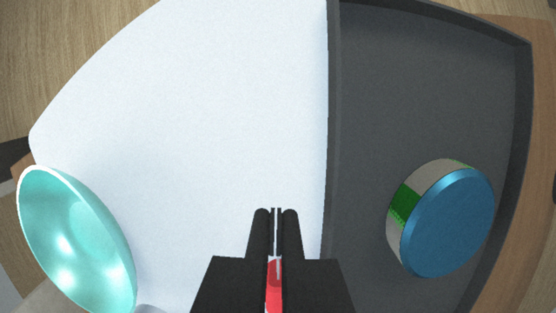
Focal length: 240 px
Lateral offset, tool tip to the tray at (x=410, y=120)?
Right: 3.5 in.
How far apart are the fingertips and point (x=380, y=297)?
5.4 in.
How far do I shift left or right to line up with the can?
Right: 3.9 in.
